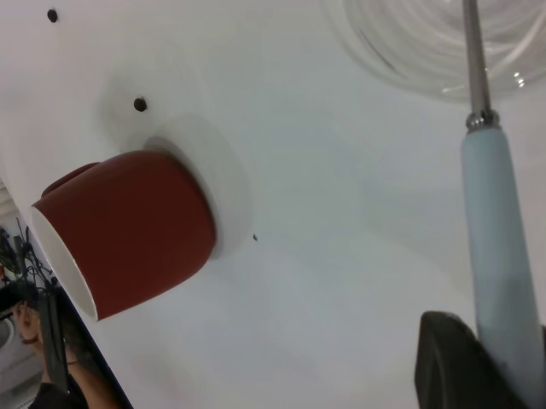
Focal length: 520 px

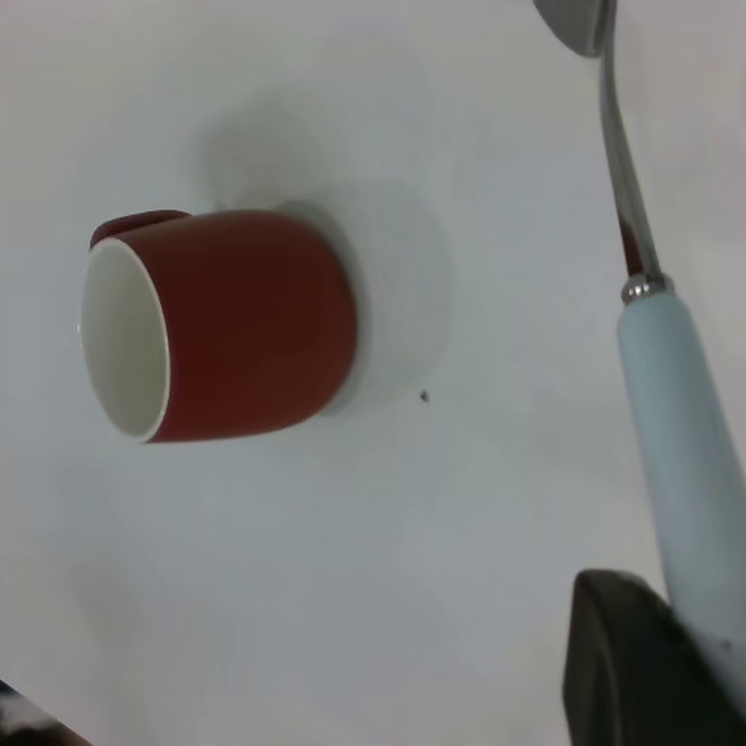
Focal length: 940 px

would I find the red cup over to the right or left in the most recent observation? left
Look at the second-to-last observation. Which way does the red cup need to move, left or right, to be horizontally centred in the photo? right
